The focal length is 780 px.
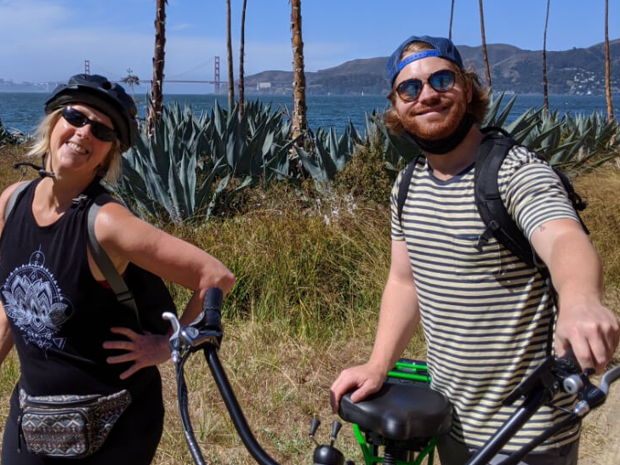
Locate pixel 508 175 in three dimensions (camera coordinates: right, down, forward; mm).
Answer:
(443, -128, 1785)

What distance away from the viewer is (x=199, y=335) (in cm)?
135

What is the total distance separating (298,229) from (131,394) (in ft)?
16.3

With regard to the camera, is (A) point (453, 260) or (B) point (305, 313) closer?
(A) point (453, 260)

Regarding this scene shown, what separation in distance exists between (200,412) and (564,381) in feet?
11.6

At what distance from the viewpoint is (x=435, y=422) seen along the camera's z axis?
170 cm

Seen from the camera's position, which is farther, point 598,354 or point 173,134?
point 173,134

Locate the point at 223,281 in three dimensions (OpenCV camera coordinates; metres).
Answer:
(-0.24, 0.14, 2.13)

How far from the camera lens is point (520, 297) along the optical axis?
1862 millimetres

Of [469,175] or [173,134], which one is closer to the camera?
[469,175]

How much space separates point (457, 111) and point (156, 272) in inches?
34.8

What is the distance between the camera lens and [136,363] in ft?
6.88

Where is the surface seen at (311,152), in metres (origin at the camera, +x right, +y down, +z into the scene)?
(0.02, -1.04, 10.15)

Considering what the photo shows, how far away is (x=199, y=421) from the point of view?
4231mm

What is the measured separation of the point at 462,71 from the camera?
1.98m

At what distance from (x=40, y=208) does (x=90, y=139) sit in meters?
0.25

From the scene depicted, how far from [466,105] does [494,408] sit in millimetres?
738

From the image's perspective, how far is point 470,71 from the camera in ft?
6.98

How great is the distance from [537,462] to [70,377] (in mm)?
1203

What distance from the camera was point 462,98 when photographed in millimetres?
1931

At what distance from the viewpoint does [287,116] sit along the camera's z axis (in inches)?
466

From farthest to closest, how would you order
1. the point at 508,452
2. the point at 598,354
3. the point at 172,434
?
the point at 172,434
the point at 508,452
the point at 598,354

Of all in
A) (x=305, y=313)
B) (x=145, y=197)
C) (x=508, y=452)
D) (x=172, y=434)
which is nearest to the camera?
(x=508, y=452)
